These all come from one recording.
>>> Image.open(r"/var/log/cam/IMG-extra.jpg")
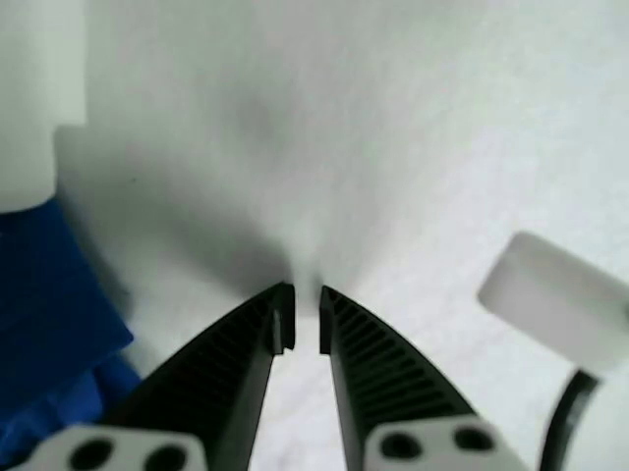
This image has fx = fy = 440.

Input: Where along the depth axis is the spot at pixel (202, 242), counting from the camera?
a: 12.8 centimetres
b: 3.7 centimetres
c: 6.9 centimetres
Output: a
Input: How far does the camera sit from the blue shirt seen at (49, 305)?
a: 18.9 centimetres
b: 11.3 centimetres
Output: b
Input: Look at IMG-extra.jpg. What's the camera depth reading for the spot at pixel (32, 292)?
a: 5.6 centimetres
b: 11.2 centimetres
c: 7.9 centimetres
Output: b
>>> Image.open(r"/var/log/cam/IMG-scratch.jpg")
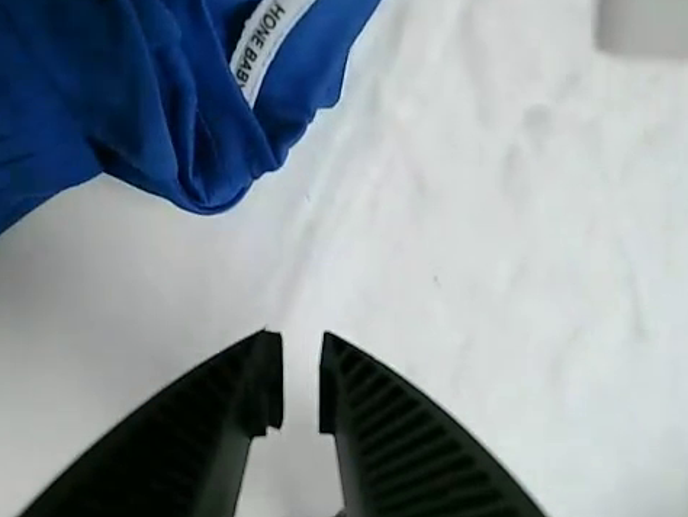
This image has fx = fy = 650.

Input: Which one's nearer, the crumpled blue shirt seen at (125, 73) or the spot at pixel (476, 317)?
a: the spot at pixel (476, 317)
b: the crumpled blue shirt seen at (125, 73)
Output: b
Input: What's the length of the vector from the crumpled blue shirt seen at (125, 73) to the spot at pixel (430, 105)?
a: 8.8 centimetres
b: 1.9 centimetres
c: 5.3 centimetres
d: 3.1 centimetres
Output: a
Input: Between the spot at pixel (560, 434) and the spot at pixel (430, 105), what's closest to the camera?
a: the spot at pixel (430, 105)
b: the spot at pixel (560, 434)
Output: a
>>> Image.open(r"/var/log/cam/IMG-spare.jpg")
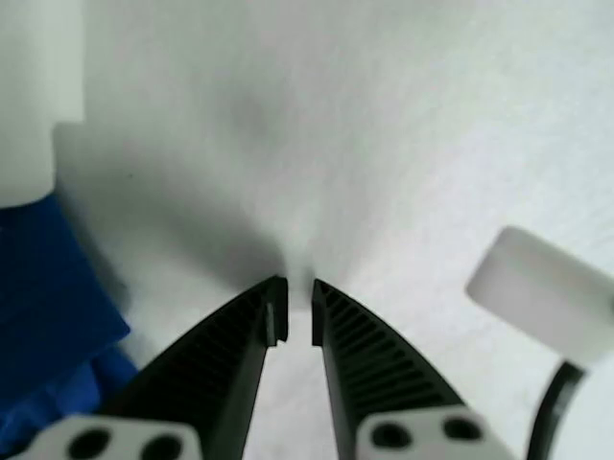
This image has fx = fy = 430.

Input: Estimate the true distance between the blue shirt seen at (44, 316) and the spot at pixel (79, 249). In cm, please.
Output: 1.9 centimetres.
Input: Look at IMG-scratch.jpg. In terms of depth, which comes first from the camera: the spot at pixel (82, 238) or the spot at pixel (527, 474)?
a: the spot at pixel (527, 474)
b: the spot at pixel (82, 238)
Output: b
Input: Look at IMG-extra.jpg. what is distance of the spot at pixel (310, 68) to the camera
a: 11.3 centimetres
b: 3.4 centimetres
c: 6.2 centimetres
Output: a
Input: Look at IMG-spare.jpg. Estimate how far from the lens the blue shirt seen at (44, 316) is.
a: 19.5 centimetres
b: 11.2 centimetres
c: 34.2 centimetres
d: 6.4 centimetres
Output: b
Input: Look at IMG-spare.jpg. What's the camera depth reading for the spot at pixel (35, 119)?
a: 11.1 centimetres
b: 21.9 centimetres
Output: a
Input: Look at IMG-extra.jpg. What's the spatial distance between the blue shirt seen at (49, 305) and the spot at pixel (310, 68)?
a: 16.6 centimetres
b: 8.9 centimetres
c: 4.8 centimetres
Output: b
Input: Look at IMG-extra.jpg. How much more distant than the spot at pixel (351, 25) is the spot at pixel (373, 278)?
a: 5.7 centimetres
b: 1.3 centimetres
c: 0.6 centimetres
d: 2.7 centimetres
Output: d
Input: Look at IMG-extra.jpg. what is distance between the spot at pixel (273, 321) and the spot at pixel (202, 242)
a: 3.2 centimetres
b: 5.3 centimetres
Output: a
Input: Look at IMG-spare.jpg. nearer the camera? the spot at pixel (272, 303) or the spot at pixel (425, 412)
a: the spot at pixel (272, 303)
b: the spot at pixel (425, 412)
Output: b
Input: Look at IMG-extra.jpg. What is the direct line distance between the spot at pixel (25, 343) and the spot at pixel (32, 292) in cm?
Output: 1.3 centimetres.
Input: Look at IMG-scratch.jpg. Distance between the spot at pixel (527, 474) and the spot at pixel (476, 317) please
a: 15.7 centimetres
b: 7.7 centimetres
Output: b
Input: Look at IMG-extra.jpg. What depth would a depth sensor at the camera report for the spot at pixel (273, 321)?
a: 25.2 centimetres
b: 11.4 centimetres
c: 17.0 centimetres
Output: b
